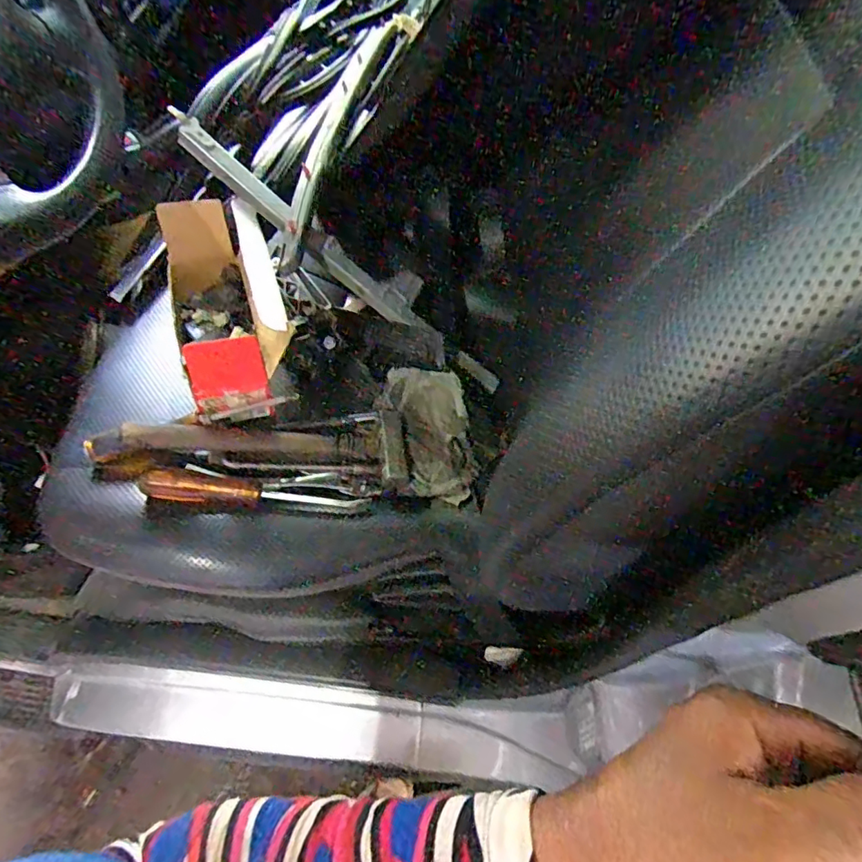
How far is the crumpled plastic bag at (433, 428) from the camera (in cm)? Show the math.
Edges: (427, 370), (427, 498)
Physical span parallel to the image plane: about 13.2 cm
Span in the image = 498 - 370 = 128 px
Focal length: about 540 px
Distance = focal length * physical span / span in the image = 540 * 13.2 / 128 = 55.7 cm
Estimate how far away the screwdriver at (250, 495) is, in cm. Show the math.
Edges: (136, 482), (366, 506)
Physical span parallel to the image plane: about 21.9 cm
Span in the image = sqrt((366 - 136)^2 + (506 - 482)^2) = 231 px
Distance = focal length * physical span / span in the image = 540 * 21.9 / 231 = 51.2 cm
